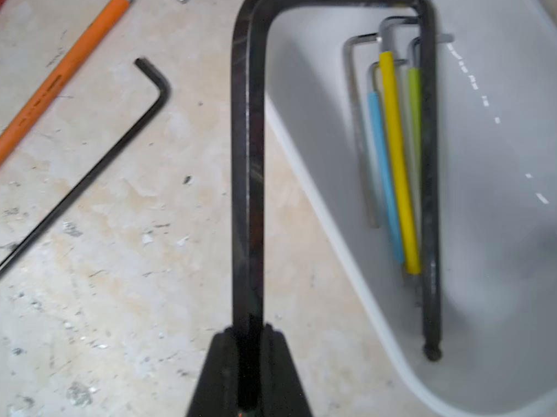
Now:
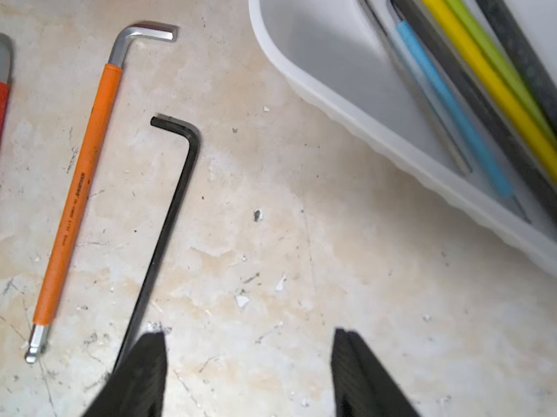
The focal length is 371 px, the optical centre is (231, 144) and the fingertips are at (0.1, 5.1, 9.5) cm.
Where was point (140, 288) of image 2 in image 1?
[69, 191]
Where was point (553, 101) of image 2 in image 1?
[434, 211]
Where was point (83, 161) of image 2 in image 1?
[64, 64]
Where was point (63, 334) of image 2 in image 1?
out of view
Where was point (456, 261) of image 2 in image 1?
[319, 286]
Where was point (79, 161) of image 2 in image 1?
[61, 63]
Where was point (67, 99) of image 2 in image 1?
[72, 3]
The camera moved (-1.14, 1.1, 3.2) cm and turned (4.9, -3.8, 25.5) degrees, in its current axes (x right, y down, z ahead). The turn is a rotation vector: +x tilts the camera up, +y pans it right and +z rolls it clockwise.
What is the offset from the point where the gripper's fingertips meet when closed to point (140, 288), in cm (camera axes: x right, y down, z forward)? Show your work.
Same point in image 1: (69, 191)
Lens distortion: small
Without the rotation = (69, 191) rotated by (-4.9, 3.8, -25.5) degrees = (136, 281)
Disparity in y = 281 - 288 = -7 px, too small to triangulate
Estimated depth ≈ 22.0 cm
Right of the camera ≈ -5.4 cm
Down from the camera ≈ 8.0 cm
From the fingertips = (right, down, depth) - fingertips = (-5.4, 8.0, 22.0) - (0.1, 5.1, 9.5) = (-5.5, 2.9, 12.5) cm
Is that point where the fingertips would close? no
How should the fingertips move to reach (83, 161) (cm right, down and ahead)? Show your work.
Same point in image 1: (64, 64)
Lens distortion: small
Without the rotation = (64, 64) rotated by (-4.9, 3.8, -25.5) degrees = (82, 169)
Disparity in y = 169 - 161 = 8 px, too small to triangulate
Estimated depth ≈ 23.4 cm
Right of the camera = (x - centre x) × depth / focal length = (83 - 231) × 23.4 / 371 = -9.3 cm
Down from the camera = (y - centre y) × depth / focal length = (161 - 144) × 23.4 / 371 = 1.1 cm
From the fingertips = (right, down, depth) - fingertips = (-9.3, 1.1, 23.4) - (0.1, 5.1, 9.5) = (-9.4, -4.0, 13.9) cm
Is that point where the fingertips would close? no
